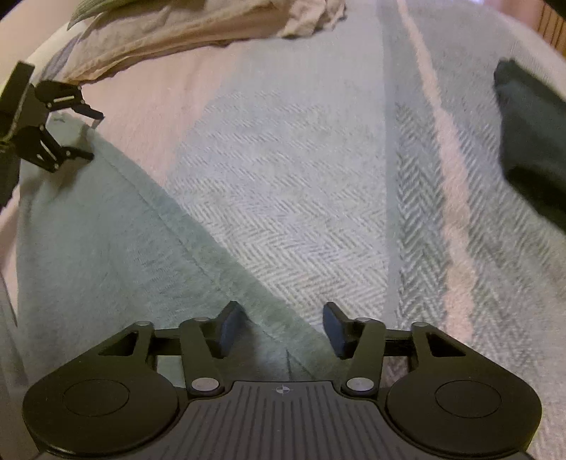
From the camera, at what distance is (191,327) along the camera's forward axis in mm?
86

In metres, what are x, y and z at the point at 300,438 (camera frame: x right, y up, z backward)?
(0.004, -0.038, -0.041)

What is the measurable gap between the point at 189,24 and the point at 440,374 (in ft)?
1.709

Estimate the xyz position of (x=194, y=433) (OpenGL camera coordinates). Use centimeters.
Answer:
(-1.7, -3.8, -4.0)

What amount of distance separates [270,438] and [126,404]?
0.108 feet

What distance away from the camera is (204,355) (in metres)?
0.069

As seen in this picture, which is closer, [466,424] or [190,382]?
[466,424]

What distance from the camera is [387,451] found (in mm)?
36

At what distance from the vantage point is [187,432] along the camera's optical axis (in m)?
0.040

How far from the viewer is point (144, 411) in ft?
0.141

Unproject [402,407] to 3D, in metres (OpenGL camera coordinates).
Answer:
(0.027, -0.037, -0.046)

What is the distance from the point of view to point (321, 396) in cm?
5.4

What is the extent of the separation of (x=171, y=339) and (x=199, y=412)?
39 millimetres

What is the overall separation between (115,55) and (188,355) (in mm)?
630

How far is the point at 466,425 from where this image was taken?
36mm

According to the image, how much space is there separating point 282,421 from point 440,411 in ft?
0.116

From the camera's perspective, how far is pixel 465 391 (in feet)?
0.151

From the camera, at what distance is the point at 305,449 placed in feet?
0.126

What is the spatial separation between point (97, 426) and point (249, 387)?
0.038m
